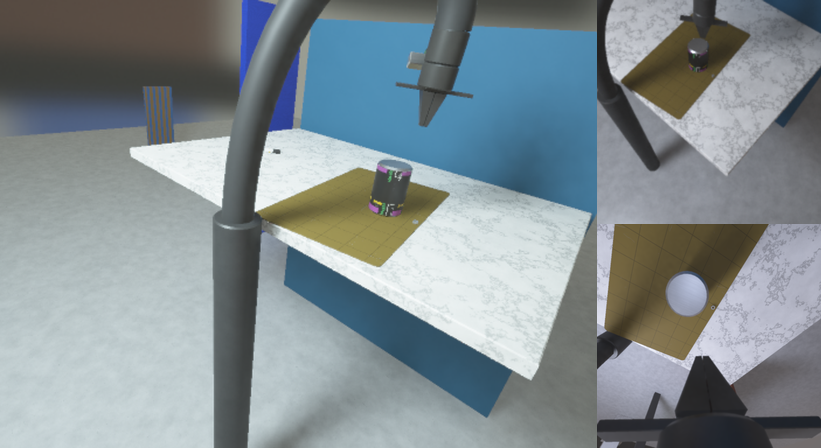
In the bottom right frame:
[request] What left/right and up/down correction puts the can @ (687,294) dead ahead of the jaws?
[reply] 1.9 cm to the left / 5.5 cm up
[request] what's the forward distance to the can @ (687,294) from the fingertips along the tool axis
[reply] 9.4 cm
